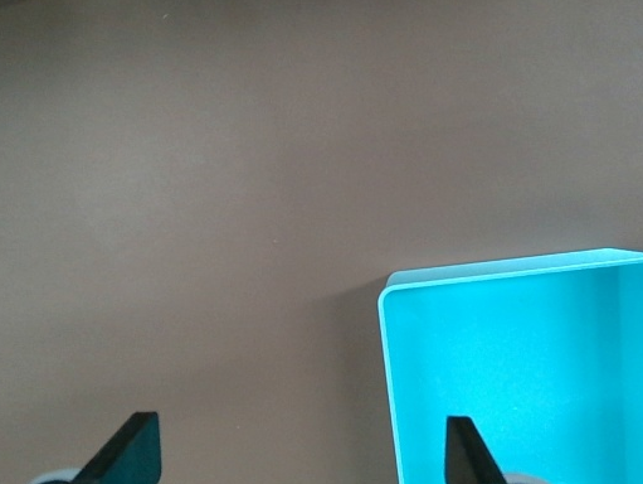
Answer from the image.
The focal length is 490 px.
> Tell me how far into the scene the empty bin at [537, 385] sits, measured from the camera. Give it in centimeters.
approximately 46.5 cm
> 100 cm — is point [290, 395] closer than that to the camera? (yes/no)
yes
> How far does point [517, 295] lie from the point of view of this shot? Give it in centimeters.
approximately 46.0 cm
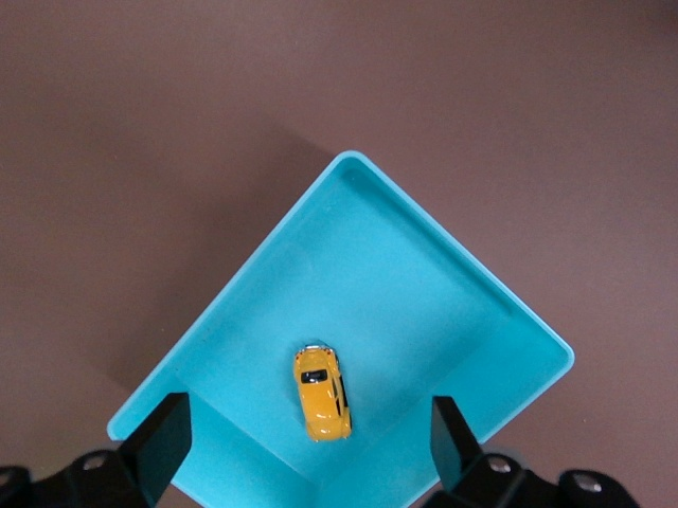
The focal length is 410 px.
> Tell me how far into the scene the yellow beetle car at [323, 393] sits, measured from the camera. Give it in centimeters.
approximately 39.2 cm
> 20 cm — is point [628, 452] closer than that to the camera? (yes/no)
no
> How far does the turquoise bin at [402, 286] lie from the point of view of this shot? Give it in centimeters.
approximately 39.5 cm
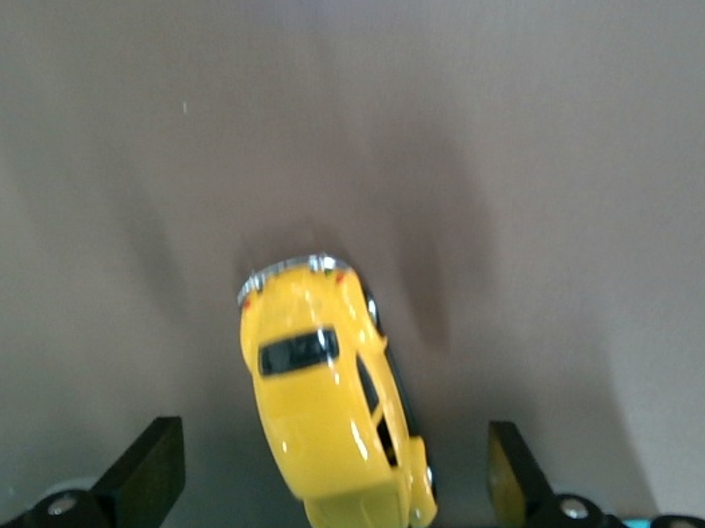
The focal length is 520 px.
> Tell me how far into the scene the brown tabletop at [546, 121] sits, measured from the camera. Give it in centimeters.
approximately 15.6 cm
> 20 cm — is the yellow beetle car at [331, 416] closer than that to the camera? (yes/no)
yes
> How far does point [649, 304] lie from the point of view of this shot? Give it in centimeters.
approximately 16.8 cm
